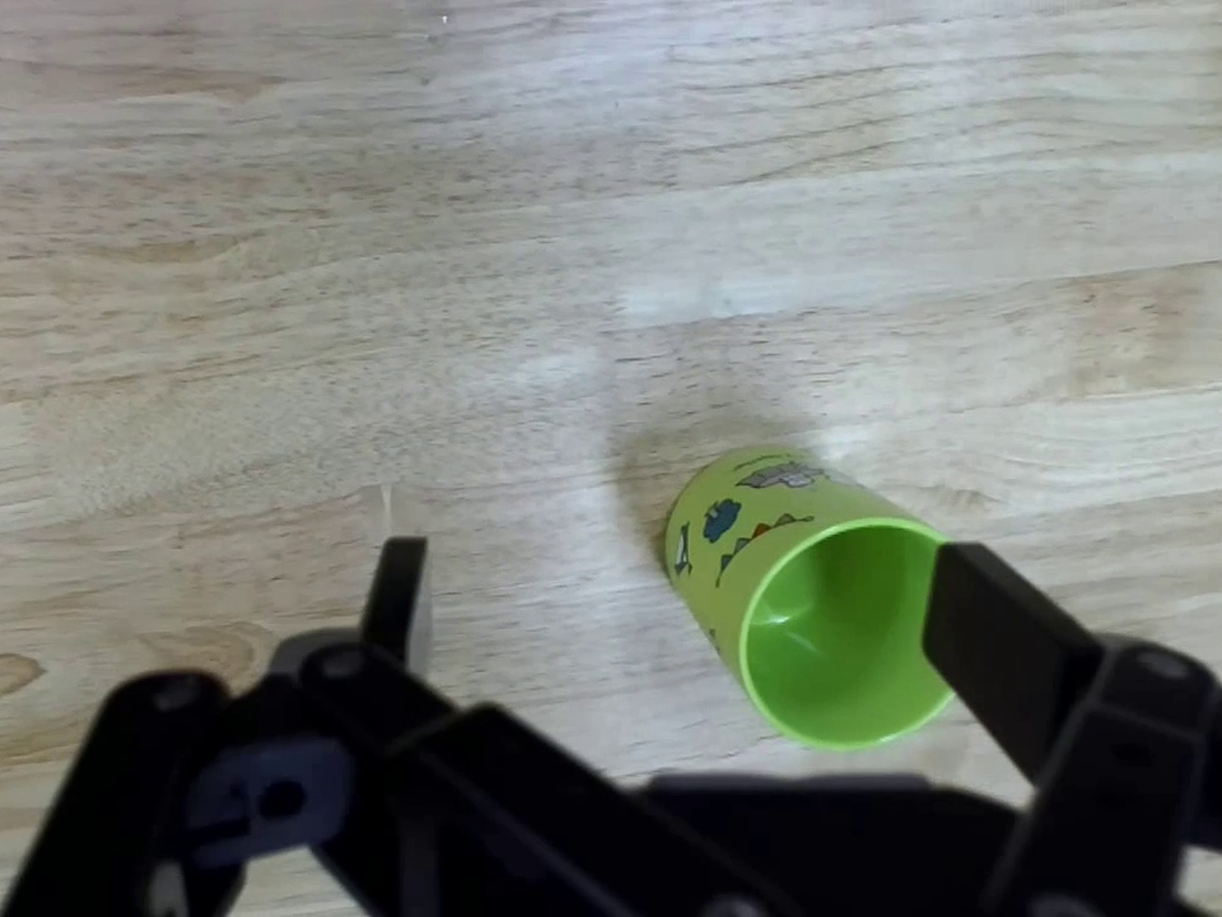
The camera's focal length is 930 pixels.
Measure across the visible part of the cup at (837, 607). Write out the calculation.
Physical size ≈ 12.0 cm
Endpoints: (734, 452), (917, 726)
Apparent size = √((917 − 734)² + (726 − 452)²) = 329 px
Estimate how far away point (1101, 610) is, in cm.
43.2
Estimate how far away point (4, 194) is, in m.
0.333
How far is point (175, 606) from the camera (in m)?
0.381
